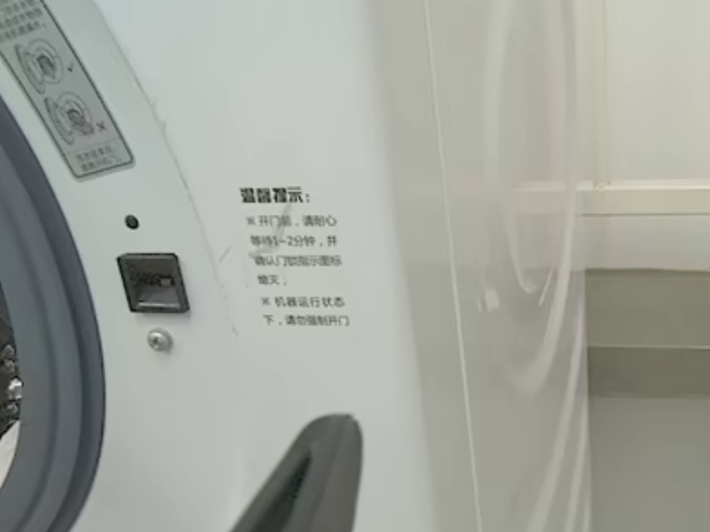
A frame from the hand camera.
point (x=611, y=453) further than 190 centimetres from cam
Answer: no
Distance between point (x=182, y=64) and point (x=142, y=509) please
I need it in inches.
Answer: 7.3 inches
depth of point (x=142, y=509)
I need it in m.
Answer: 0.358 metres
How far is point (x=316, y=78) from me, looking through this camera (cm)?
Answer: 24.7 centimetres
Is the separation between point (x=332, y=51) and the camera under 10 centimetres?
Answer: no
